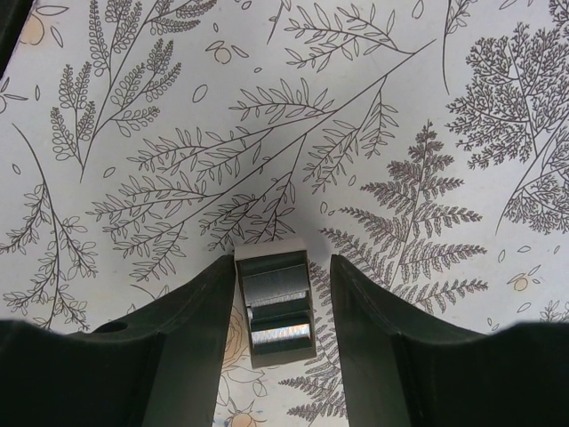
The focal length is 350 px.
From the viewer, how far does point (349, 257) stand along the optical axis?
0.526 ft

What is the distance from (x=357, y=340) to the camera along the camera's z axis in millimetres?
92

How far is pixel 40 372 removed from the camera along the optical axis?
0.04 meters

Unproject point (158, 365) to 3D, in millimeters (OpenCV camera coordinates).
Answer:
(-22, 26, 61)

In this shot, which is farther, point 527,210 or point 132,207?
point 527,210

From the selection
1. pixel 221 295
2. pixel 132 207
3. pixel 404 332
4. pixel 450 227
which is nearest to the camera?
pixel 404 332

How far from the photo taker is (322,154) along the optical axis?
0.15 meters

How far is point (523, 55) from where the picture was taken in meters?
0.15

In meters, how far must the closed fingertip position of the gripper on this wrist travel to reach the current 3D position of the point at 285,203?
0.03

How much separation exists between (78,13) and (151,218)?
0.08 metres

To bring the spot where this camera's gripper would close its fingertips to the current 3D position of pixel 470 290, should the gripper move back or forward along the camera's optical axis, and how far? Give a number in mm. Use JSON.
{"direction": "forward", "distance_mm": 25}

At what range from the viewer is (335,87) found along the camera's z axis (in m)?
0.14

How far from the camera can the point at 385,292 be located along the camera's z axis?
0.10 metres

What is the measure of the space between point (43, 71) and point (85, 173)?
1.52 inches

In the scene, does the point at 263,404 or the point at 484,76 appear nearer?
the point at 484,76

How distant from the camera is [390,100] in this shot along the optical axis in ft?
0.47

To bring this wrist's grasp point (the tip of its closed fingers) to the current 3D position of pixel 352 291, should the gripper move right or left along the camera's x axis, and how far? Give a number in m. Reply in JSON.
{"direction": "right", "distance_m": 0.021}

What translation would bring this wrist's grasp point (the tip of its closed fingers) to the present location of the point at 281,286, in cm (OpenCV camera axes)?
(0.0, 0.9, -0.8)

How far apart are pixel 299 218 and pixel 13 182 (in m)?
0.11

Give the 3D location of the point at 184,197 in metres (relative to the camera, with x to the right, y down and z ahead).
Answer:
(-0.041, -0.008, 0.143)

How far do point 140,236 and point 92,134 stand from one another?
0.143ft

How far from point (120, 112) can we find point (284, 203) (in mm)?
73

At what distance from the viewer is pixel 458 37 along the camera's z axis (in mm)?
141

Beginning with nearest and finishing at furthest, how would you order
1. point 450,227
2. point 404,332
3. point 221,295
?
point 404,332
point 221,295
point 450,227

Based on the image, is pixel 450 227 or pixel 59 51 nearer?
pixel 59 51

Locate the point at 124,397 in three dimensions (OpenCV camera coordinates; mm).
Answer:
(-26, 29, 56)
